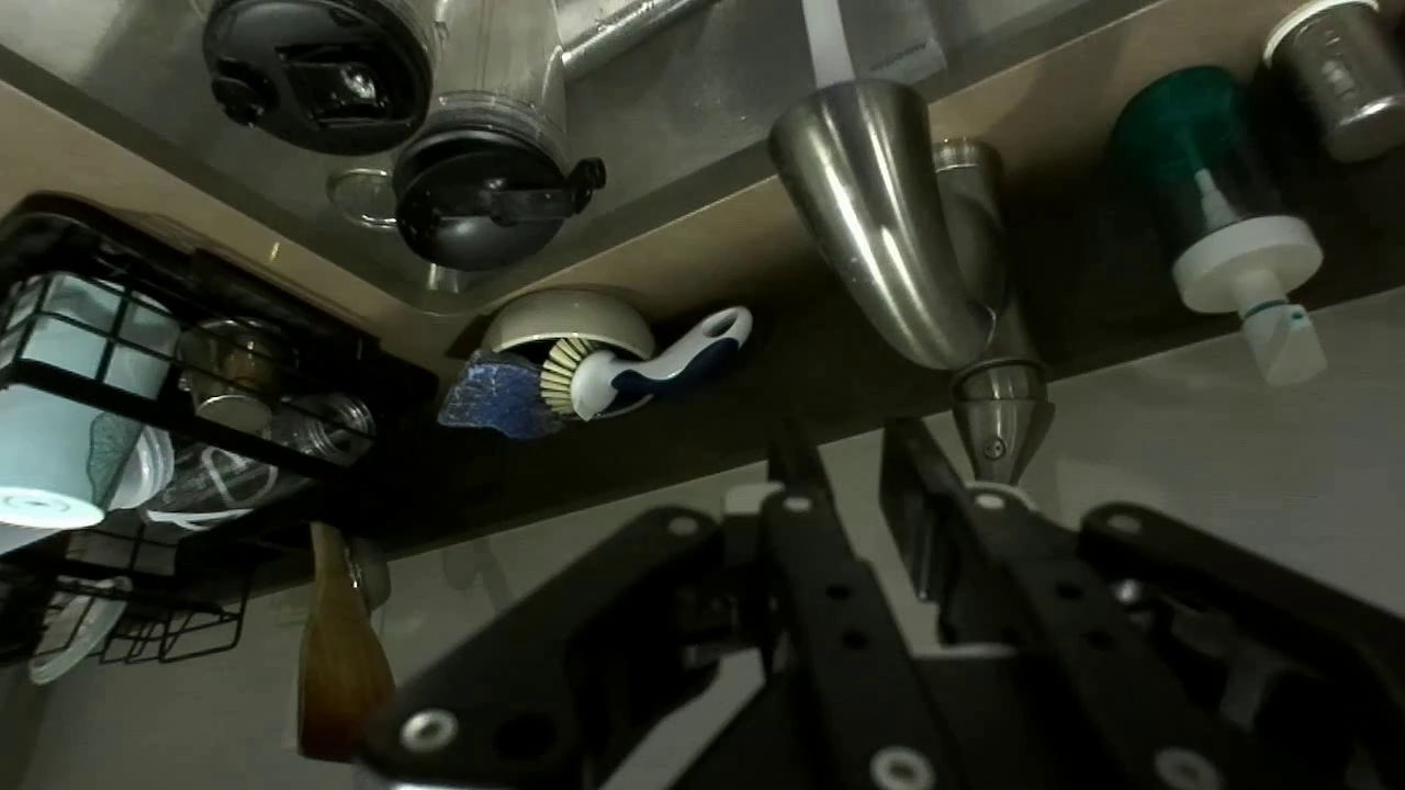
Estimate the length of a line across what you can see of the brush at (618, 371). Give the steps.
Physical size: about 14.3 cm
Endpoints: (540, 386), (739, 349)
Size in the image = sqrt((739 - 540)^2 + (386 - 349)^2) = 202 px
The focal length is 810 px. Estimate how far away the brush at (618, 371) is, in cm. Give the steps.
Depth = focal length * physical size / size in the image = 810 * 14.3 / 202 = 57.3 cm
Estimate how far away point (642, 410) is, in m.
0.641
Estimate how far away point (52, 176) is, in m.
0.445
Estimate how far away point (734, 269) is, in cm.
55.2
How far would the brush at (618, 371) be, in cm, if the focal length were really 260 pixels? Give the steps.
Depth = focal length * physical size / size in the image = 260 * 14.3 / 202 = 18.4 cm
